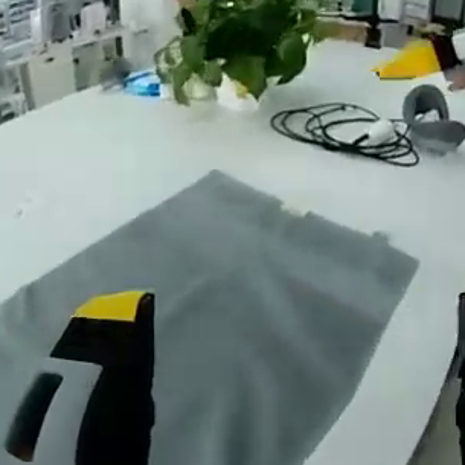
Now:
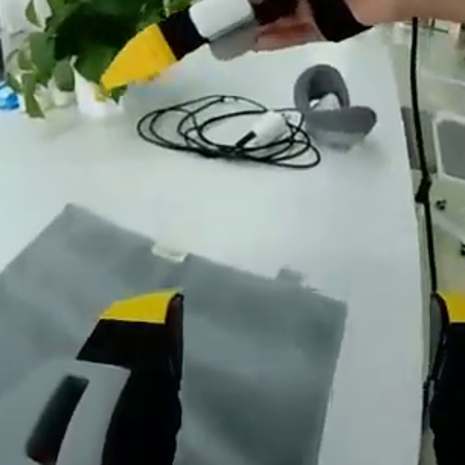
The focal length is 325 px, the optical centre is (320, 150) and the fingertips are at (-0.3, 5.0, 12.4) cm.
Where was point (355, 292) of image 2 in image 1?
[428, 253]
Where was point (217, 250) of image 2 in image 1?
[330, 212]
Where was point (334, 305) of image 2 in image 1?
[410, 260]
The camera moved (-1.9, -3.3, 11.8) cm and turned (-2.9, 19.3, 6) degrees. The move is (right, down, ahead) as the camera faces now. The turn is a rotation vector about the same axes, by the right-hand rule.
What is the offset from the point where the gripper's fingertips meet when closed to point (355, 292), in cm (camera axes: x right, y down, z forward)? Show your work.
Match in image 1: (428, 253)
Lens distortion: significant, but it mostly cancels in the depth
Corrected for the turn = (428, 253) rotated by (2.9, -19.3, -6) degrees = (323, 224)
Disparity in y = 224 − 292 = -68 px
Pixels from centre = 224 − 150 = 74 px
Depth = (focal length × move down − pixels from centre × move ahead) ÷ disparity = (325 × (-3.3) − 74 × 11.8) ÷ (-68) = (-1072.5 − 873.2) ÷ (-68) = -1945.7 ÷ (-68) = 28.6 cm
Right of the camera ≈ 3.4 cm
Down from the camera ≈ 13.4 cm
From the fingertips = (right, down, depth) − fingertips = (3.4, 13.4, 28.6) − (-0.3, 5.0, 12.4) = (3.7, 8.4, 16.2) cm
If I closed now, would that point be between the fingertips? no
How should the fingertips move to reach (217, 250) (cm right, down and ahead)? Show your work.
Match in image 1: (330, 212)
Lens distortion: too large to triangulate
Depth by eye ≈ 30.6 cm
Right of the camera ≈ -10.4 cm
Down from the camera ≈ 10.1 cm
From the fingertips = (right, down, depth) − fingertips = (-10.4, 10.1, 30.6) − (-0.3, 5.0, 12.4) = (-10.1, 5.1, 18.2) cm
If I closed now, would that point be between the fingertips? no
